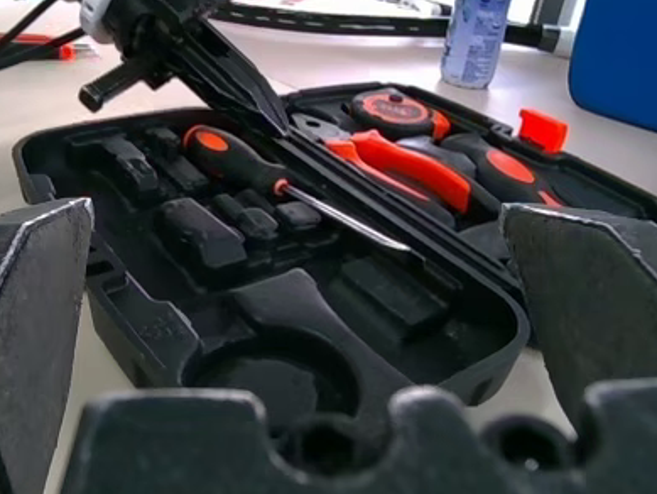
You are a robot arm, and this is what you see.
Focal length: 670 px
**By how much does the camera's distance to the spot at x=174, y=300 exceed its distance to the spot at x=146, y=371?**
About 3.5 centimetres.

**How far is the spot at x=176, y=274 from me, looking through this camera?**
About 26.4 centimetres.

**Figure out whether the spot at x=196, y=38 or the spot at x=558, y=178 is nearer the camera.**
The spot at x=196, y=38.

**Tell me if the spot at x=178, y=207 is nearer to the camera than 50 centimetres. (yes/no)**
Yes.

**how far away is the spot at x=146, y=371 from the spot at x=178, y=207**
About 9.9 centimetres.

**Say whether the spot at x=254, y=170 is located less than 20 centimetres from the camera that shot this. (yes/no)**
No.

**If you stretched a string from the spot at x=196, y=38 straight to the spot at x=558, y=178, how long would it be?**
About 20.4 centimetres.

